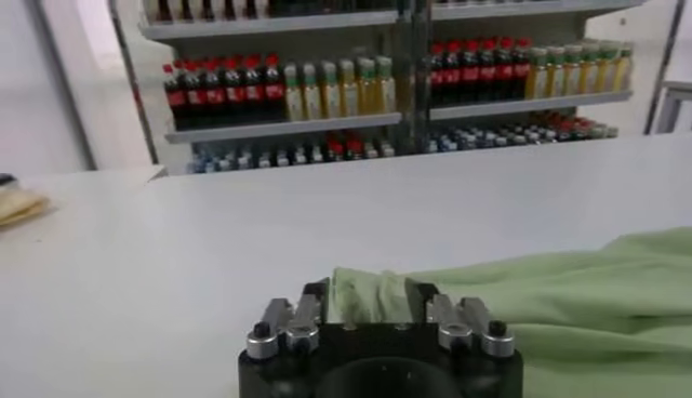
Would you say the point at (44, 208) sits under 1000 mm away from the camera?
Yes
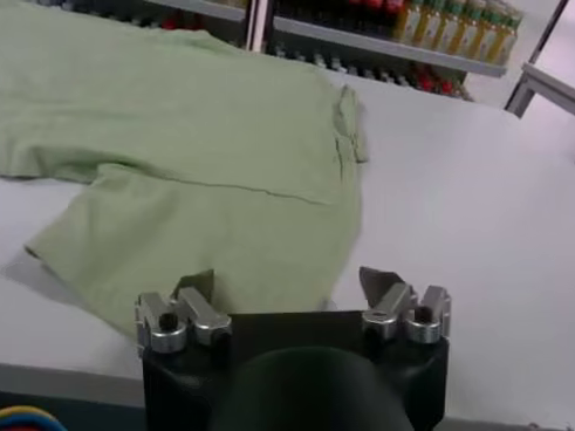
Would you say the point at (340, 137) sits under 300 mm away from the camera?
No
